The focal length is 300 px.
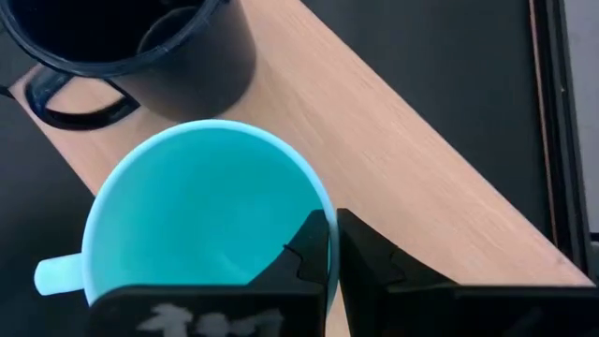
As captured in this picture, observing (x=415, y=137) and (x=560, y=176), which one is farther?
(x=560, y=176)

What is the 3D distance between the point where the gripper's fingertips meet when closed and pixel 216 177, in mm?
58

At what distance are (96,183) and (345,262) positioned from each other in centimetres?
19.1

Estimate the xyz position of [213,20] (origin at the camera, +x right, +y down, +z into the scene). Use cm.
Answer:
(-3.5, -6.1, 12.2)

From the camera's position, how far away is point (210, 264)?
147mm

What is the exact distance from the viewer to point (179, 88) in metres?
0.149

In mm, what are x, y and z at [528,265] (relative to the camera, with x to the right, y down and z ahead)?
(139, 58, 184)

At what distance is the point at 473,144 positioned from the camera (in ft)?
1.097

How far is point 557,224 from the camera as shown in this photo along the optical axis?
0.314m

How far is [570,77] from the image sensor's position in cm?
32.7

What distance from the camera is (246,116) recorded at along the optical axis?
0.203 metres

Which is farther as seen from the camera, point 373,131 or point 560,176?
point 560,176

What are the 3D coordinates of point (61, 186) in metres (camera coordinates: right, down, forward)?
(-0.196, 0.013, 0.246)

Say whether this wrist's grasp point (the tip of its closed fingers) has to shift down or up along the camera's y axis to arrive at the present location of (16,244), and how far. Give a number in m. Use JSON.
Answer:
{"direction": "down", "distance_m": 0.042}

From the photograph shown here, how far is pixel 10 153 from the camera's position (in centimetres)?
25.1

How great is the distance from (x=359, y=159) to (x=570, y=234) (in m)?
0.265

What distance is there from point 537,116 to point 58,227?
483 mm

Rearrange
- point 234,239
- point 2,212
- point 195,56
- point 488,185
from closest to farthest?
point 195,56, point 234,239, point 488,185, point 2,212

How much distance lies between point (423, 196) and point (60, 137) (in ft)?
0.812

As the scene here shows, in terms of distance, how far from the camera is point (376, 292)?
61 millimetres

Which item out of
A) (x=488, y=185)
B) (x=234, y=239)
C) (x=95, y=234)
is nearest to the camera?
(x=95, y=234)

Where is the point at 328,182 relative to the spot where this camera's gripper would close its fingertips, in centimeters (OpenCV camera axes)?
(0.7, -1.1, 8.7)

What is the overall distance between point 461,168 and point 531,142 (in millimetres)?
207

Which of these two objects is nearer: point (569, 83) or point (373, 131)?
point (373, 131)

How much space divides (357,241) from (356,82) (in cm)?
14.9

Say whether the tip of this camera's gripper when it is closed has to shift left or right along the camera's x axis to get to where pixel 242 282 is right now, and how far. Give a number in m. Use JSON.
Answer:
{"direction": "left", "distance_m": 0.039}

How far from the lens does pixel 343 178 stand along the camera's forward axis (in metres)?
0.195
